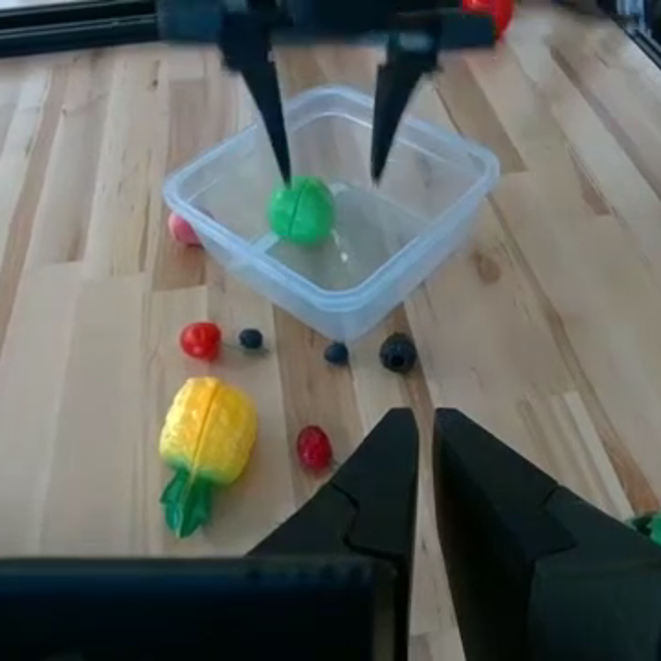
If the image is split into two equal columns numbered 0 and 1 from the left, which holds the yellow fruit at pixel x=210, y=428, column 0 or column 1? column 0
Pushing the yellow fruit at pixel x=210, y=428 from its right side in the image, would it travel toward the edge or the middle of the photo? the edge
